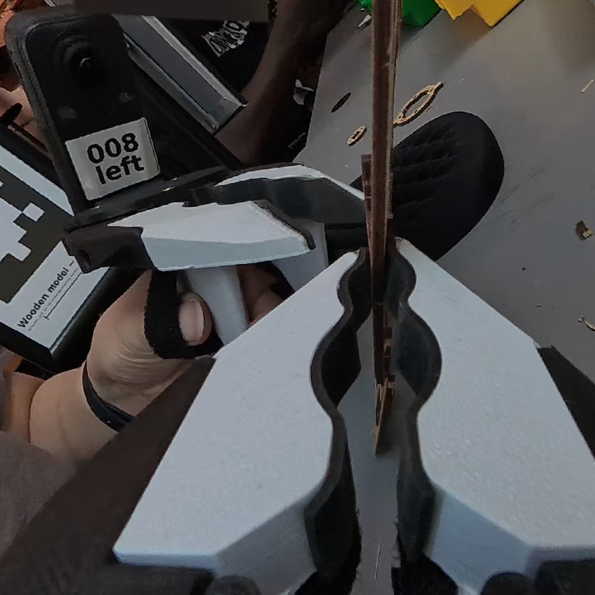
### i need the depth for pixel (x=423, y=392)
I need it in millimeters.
approx. 95 mm

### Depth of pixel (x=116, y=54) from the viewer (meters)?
approx. 0.255 m

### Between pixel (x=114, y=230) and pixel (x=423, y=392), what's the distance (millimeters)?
approx. 144 mm

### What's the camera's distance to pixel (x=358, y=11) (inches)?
approx. 45.9 in

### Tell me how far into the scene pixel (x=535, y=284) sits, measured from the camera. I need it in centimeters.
approx. 19.3 cm

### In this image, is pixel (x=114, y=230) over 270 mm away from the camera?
no

